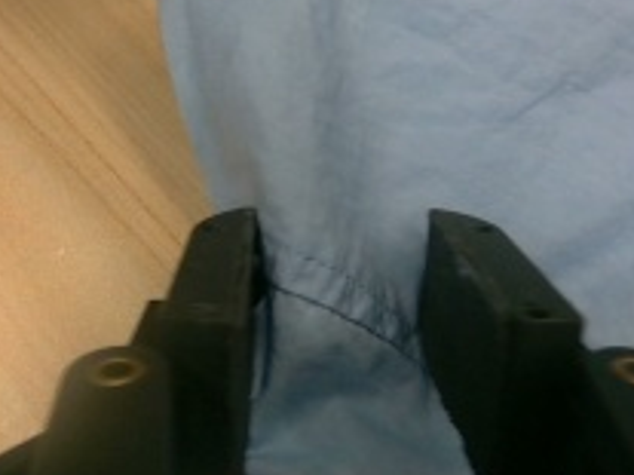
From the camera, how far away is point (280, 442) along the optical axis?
0.091 meters

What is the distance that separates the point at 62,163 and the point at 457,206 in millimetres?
69

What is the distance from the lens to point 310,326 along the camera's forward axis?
9.3 centimetres

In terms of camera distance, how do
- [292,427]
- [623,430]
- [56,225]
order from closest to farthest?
[623,430]
[292,427]
[56,225]

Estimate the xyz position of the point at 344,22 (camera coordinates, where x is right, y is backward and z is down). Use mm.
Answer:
(4, -106, -34)

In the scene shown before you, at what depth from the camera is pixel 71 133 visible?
0.390 ft

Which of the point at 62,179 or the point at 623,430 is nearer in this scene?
the point at 623,430

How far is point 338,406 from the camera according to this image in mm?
93

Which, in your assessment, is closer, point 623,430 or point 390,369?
point 623,430

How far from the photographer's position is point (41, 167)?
0.116m

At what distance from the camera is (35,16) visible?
0.126 meters

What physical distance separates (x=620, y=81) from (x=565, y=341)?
0.077 m

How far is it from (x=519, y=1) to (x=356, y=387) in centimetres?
7.8

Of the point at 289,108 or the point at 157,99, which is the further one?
the point at 157,99

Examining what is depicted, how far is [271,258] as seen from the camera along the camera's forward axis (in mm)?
96

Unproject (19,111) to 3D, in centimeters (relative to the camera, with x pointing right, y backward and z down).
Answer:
(-5.5, -11.9, -2.3)

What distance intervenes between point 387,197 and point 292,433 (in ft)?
0.122

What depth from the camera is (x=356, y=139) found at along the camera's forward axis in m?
0.103

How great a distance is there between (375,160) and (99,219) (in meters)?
0.049

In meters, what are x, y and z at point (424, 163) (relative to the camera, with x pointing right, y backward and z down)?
(0.017, -0.106, -0.012)

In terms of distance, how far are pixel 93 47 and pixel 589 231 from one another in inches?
3.75

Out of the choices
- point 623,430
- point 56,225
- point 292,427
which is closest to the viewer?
point 623,430

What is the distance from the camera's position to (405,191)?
0.104m
